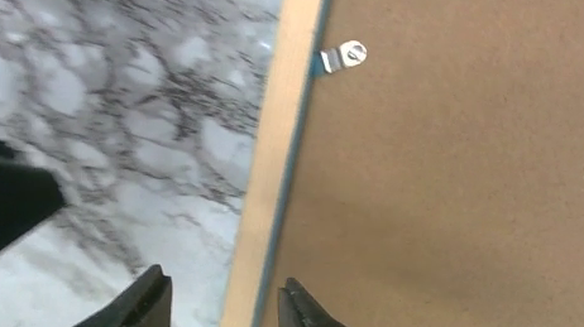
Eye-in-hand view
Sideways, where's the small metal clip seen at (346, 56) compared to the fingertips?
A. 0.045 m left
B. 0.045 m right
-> B.
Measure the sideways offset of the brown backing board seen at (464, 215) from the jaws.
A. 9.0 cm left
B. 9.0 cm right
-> B.
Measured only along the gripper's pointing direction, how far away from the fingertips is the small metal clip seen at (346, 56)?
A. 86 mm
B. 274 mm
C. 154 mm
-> A.
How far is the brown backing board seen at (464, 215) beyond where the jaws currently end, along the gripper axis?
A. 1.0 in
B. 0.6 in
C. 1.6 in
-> C.
